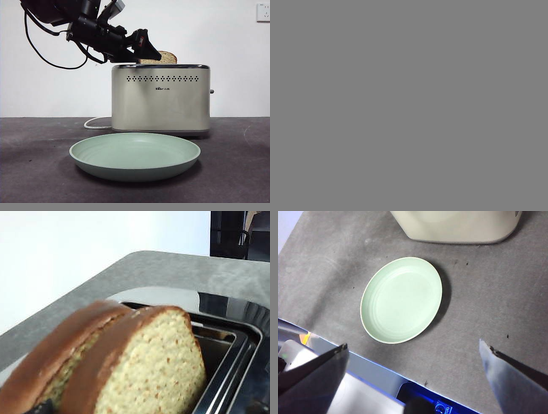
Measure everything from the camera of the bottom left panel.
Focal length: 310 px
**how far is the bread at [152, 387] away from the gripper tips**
24mm

